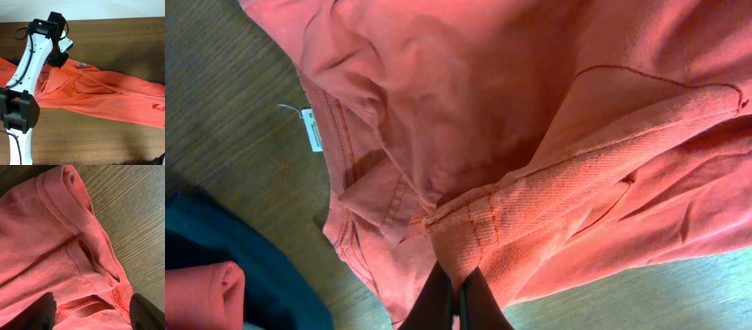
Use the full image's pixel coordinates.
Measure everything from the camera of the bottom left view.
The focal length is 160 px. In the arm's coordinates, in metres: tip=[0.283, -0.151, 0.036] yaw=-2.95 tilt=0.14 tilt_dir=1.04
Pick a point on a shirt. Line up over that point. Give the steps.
Shirt: pixel (79, 253)
Spot straight below the gripper: (95, 267)
Offset right in the picture ≈ -0.013 m
Offset up in the picture ≈ 0.011 m
Picture right, in the arm's axes = (cos(yaw), sin(yaw)) = (cos(-2.95), sin(-2.95)) = (-0.982, -0.190)
Picture up, in the arm's axes = (-sin(yaw), cos(yaw)) = (0.190, -0.982)
Move = offset right · picture right + offset up · picture up = -0.013 · (-0.982, -0.190) + 0.011 · (0.190, -0.982) = (0.015, -0.008) m
New position = tip + move = (0.283, -0.151) + (0.015, -0.008) = (0.298, -0.159) m
Distance to move = √(0.015² + (-0.008)²) = 0.017 m
Already lined up (within 0.02 m)? 0.017 < 0.02, so yes
